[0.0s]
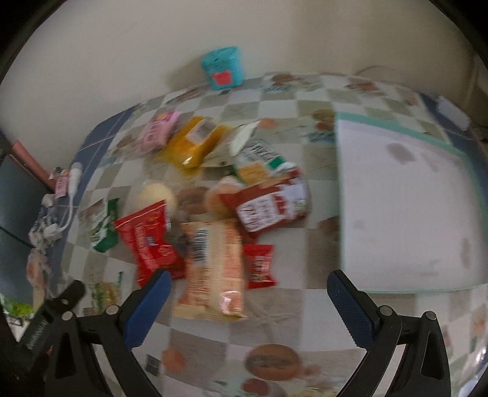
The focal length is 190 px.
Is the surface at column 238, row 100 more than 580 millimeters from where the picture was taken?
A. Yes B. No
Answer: B
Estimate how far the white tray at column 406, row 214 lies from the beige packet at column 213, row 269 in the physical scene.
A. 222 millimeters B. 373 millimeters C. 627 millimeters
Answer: A
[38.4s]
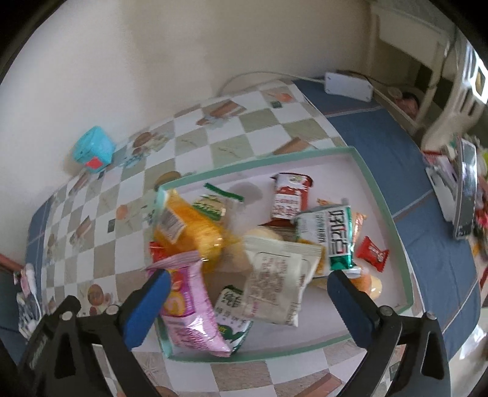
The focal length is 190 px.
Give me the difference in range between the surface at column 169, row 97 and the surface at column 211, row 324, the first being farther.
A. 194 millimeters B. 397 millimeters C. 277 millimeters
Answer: A
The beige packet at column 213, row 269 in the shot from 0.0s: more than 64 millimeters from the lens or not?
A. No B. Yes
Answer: B
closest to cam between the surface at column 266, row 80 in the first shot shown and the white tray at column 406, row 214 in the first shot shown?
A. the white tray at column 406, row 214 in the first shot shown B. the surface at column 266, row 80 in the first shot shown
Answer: A
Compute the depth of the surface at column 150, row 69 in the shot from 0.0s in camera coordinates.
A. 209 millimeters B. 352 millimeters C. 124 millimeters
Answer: B
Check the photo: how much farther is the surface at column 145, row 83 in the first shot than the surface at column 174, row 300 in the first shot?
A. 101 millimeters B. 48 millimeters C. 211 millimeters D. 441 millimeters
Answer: C
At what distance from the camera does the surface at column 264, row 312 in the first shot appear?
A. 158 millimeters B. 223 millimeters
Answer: A
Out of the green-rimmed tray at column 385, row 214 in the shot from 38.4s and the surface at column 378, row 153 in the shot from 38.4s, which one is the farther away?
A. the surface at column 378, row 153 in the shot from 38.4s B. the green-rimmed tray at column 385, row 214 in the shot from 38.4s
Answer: A
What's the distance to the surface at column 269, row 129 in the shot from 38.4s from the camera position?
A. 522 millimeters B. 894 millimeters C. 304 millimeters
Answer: C
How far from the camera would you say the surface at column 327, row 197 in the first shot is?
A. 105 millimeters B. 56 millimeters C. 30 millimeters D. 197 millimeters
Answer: D
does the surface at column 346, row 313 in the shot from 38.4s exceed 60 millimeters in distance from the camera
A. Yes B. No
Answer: A
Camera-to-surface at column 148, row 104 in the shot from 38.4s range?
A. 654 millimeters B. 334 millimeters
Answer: B
